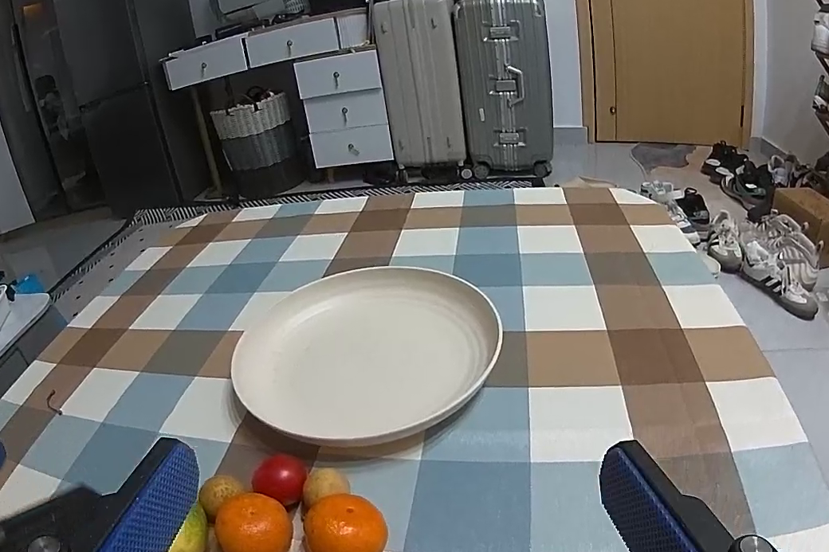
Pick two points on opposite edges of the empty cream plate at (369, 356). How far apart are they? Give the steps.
True size ≈ 19.5 cm
Opposite edges: (235, 392), (501, 321)
Apparent size = √((501 - 235)² + (392 - 321)²) = 275 px
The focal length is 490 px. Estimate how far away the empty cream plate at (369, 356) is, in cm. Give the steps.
Depth = focal length × true size / apparent size = 490 × 19.5 / 275 = 34.7 cm
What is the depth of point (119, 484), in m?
0.286
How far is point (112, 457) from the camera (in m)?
0.308
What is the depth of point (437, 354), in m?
0.361
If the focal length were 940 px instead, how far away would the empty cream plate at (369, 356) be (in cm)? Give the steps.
Depth = focal length × true size / apparent size = 940 × 19.5 / 275 = 66.7 cm
